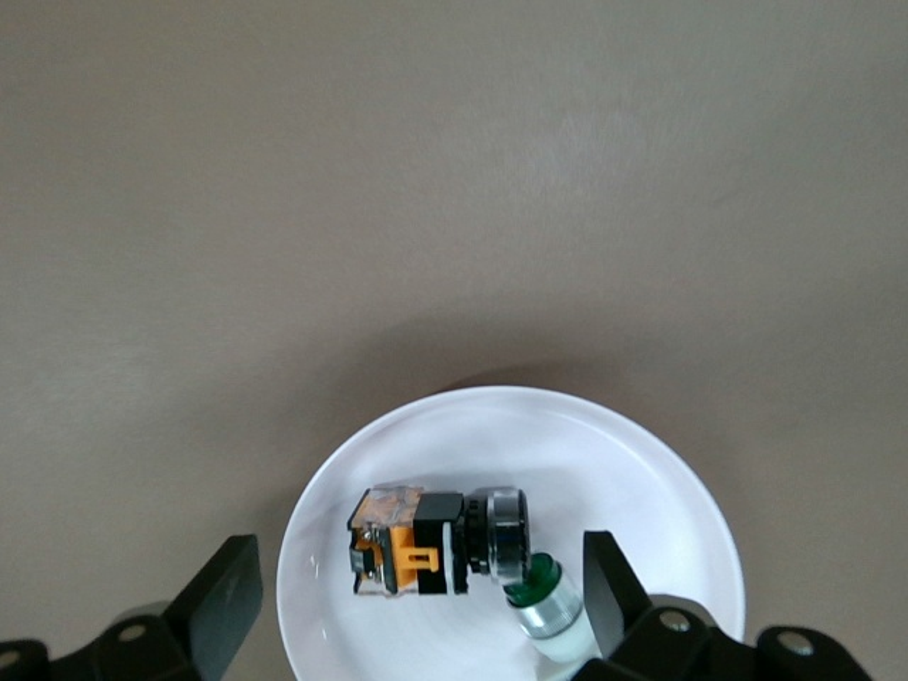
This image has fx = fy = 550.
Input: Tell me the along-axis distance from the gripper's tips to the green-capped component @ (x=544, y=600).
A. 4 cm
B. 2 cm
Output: A
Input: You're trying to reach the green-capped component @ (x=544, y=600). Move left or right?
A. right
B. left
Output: A
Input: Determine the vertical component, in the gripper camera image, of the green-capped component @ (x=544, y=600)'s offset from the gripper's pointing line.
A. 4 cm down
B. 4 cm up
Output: A
